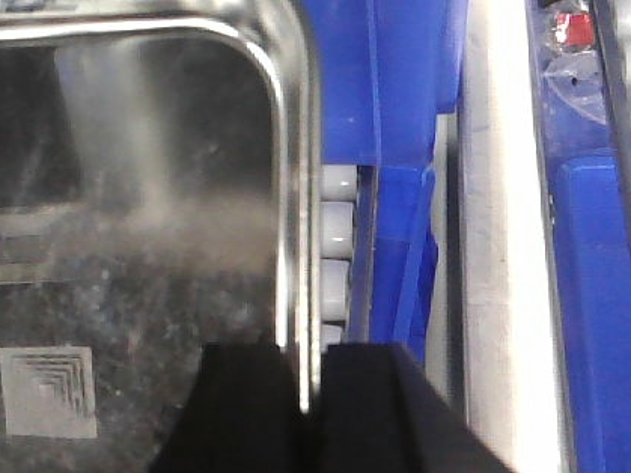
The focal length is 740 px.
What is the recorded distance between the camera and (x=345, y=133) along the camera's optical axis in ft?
1.313

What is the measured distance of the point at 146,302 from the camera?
19.6 cm

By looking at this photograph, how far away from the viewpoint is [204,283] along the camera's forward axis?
192 millimetres

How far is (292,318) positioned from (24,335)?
106 millimetres

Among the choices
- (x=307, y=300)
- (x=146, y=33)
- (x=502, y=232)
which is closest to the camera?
(x=307, y=300)

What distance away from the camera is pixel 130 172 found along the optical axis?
0.648 ft

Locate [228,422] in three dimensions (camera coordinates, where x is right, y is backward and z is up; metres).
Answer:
(-0.011, -0.098, -0.024)

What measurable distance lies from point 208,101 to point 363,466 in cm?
12.1

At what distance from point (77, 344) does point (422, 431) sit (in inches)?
5.08

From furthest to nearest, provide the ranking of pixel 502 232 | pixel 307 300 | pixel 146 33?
1. pixel 502 232
2. pixel 146 33
3. pixel 307 300

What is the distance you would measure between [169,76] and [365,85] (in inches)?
7.67

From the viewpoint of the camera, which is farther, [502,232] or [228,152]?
[502,232]

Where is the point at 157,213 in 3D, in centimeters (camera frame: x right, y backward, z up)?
(-4.2, -19.7, 0.6)

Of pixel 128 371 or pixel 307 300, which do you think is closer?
pixel 307 300

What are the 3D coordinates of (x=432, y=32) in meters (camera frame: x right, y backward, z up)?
(0.053, -0.335, 0.093)

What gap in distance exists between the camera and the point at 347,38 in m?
0.337

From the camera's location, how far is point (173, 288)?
194mm

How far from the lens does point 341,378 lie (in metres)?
0.107

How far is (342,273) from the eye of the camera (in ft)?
1.587

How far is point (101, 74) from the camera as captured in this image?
19.4cm

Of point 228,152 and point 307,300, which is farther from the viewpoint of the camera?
point 228,152

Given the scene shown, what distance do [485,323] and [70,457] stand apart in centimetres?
17.6

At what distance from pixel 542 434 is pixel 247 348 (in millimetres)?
196
